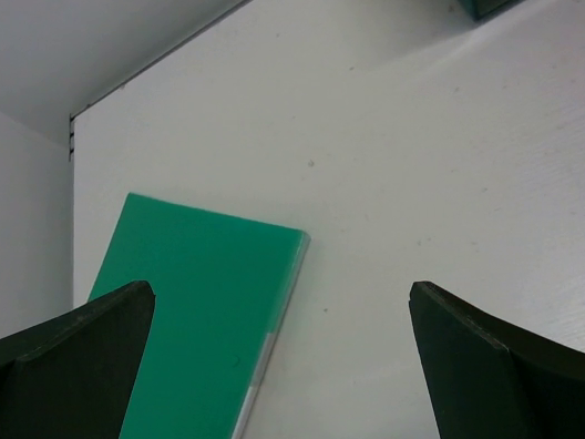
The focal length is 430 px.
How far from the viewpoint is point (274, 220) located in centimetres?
37.9

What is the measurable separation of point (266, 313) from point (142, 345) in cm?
19.3

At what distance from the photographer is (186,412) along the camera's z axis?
13.13 inches

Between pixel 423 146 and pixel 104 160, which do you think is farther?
pixel 104 160

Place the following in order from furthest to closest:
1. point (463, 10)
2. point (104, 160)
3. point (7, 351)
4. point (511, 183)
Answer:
point (104, 160), point (463, 10), point (511, 183), point (7, 351)

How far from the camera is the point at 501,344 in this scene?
86mm

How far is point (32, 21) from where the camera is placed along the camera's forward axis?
536 mm

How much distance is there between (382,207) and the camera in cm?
33.5

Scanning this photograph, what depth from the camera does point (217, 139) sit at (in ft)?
1.470

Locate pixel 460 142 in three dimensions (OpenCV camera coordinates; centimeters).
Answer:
(12.5, -5.7, 32.5)

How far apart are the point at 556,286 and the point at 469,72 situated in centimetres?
17.7

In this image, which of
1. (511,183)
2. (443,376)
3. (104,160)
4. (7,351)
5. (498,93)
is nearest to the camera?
(7,351)

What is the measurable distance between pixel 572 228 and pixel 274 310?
20.9 centimetres

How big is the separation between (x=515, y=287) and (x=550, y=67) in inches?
6.47

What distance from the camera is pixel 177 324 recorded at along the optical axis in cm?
37.1

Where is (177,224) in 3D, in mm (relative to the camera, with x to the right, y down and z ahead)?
(-109, 5, 412)

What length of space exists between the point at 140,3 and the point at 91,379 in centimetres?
55.2

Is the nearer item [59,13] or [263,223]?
[263,223]

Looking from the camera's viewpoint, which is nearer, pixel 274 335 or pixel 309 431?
pixel 309 431

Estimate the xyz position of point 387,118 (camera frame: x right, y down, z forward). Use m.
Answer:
(0.078, -0.084, 0.362)

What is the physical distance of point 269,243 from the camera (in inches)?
13.80

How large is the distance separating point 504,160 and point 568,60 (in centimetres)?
8.6

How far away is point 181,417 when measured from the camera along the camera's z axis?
1.098 feet
